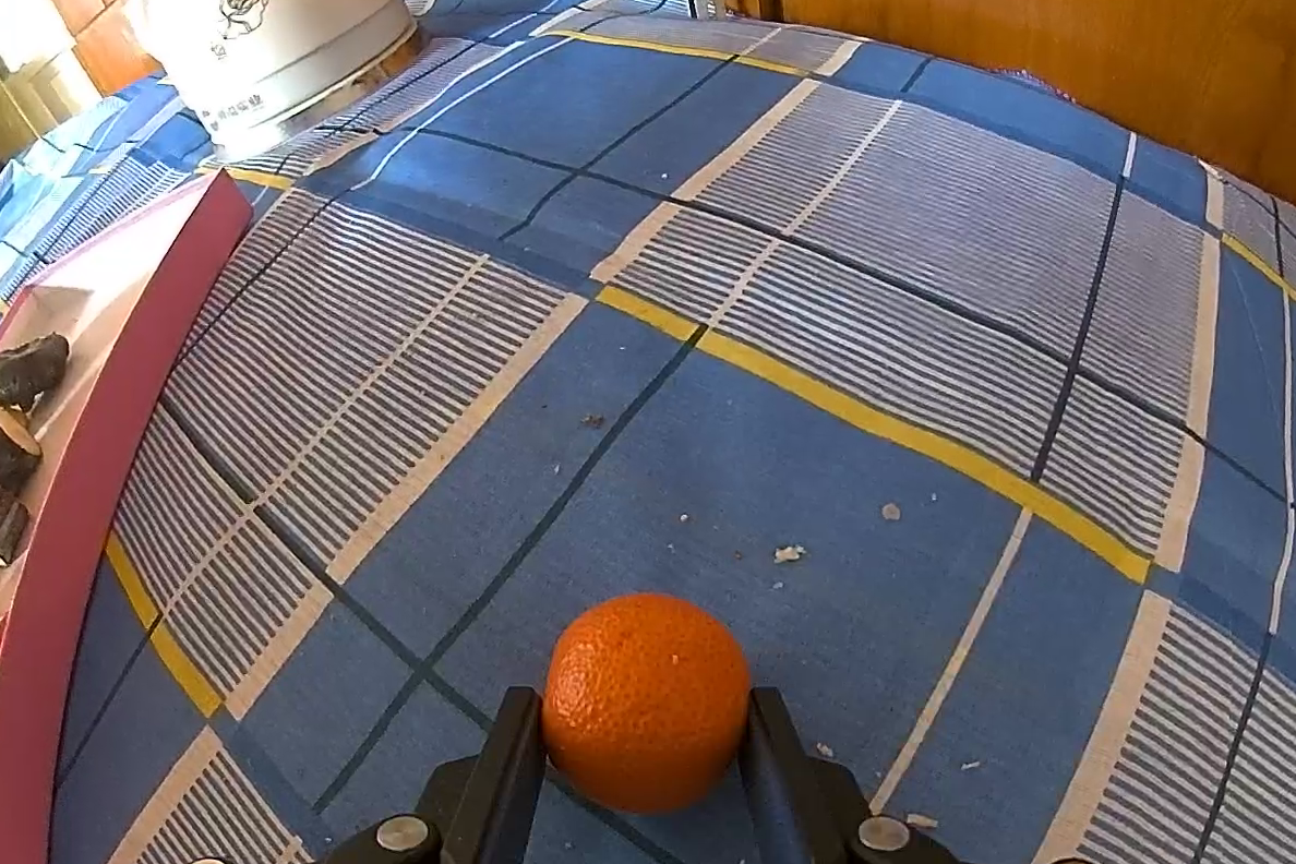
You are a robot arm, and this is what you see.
**From the camera's view, to catch the orange seen at [645, 683] before it topples sideways into the white kettle, put the support on its left or right side?**
Left.

**Tap the white kettle on its left side, camera view. Does the white kettle end up farther or closer, relative to the orange seen at [645, 683]?**
Closer.

**If the two were slid sideways, each keeping its distance from the camera, until they overlapped in the picture, which of the white kettle or the orange seen at [645, 683] would be partly hidden?**
The white kettle.

**Turn the image a quarter turn anticlockwise: which of the orange seen at [645, 683] or the white kettle is then nearer the left-hand edge?**
The white kettle.

**Pulled directly away from the camera, would the orange seen at [645, 683] lead the way ahead of the white kettle?**
No.

